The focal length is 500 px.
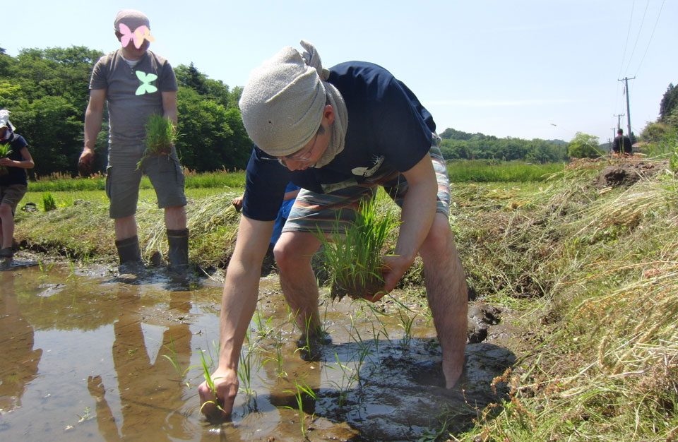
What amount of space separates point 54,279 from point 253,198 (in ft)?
11.9

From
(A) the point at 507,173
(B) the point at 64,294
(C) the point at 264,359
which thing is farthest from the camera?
(A) the point at 507,173

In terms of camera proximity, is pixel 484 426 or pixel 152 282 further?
pixel 152 282

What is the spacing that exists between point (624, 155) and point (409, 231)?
14.4 ft

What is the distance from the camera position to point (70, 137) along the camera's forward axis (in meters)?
38.9

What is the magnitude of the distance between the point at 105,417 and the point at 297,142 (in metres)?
1.52

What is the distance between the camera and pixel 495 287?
3.78 meters

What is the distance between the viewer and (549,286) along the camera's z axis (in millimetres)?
3539

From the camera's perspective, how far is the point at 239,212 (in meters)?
5.84

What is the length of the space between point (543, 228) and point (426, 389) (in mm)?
2557

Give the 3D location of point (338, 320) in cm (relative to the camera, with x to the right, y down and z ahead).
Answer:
(0, 68, 341)

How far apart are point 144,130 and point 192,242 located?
4.19 ft

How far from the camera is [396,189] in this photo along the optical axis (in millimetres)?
2484

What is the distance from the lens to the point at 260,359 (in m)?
2.79

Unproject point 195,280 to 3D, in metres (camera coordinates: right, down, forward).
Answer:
(-1.29, 0.54, 4.54)

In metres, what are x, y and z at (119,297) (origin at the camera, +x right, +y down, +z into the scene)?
(-1.81, 0.63, 4.13)

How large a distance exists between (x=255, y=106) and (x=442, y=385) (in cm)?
152

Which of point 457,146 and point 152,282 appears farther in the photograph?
point 457,146

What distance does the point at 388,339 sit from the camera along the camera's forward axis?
276 centimetres

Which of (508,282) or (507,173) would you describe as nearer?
(508,282)

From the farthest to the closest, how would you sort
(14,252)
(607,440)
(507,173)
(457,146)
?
(457,146) > (507,173) > (14,252) > (607,440)

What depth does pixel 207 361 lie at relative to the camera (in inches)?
109

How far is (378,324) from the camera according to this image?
3320mm
